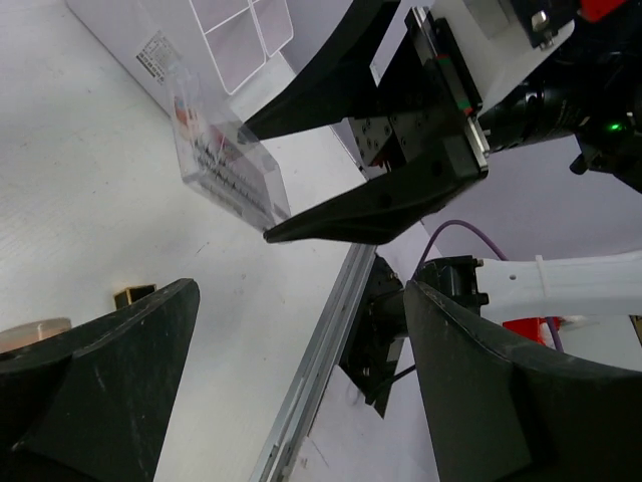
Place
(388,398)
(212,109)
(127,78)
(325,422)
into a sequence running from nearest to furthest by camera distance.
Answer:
(212,109)
(127,78)
(325,422)
(388,398)

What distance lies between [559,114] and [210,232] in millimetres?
289

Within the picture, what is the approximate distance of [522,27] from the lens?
141 millimetres

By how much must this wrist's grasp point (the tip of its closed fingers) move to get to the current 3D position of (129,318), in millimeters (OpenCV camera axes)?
(-42, 3, -48)

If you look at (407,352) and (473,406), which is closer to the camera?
(473,406)

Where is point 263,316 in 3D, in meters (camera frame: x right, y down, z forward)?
(-0.050, 0.072, 0.392)

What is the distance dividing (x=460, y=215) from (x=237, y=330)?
0.520 meters

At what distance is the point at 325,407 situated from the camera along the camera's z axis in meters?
0.416

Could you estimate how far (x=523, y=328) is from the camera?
62.2cm

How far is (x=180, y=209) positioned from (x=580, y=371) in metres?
0.340

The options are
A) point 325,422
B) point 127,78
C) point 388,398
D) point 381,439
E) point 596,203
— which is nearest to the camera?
point 127,78

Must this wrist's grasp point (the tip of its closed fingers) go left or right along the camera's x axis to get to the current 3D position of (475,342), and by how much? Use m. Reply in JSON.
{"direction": "right", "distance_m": 0.041}

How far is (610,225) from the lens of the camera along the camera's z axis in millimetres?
650

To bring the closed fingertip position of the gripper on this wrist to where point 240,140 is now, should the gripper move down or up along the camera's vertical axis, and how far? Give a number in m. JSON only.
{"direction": "up", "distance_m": 0.075}

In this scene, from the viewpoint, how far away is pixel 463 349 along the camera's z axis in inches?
3.51

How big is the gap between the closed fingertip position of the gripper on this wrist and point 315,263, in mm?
335

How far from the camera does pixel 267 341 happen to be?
386mm

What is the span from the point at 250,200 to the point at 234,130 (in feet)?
0.139

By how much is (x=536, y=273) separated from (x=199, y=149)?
381 millimetres

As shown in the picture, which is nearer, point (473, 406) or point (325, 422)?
point (473, 406)

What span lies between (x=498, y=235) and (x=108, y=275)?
66.3 cm

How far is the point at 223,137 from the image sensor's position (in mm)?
197

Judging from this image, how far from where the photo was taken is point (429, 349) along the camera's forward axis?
116 millimetres

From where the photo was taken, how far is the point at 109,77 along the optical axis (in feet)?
1.124

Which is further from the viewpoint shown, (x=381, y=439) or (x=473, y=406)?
(x=381, y=439)

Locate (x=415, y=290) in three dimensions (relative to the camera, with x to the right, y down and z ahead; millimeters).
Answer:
(34, 16, 133)

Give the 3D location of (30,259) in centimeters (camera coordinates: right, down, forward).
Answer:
(-18.4, 1.0, 25.3)
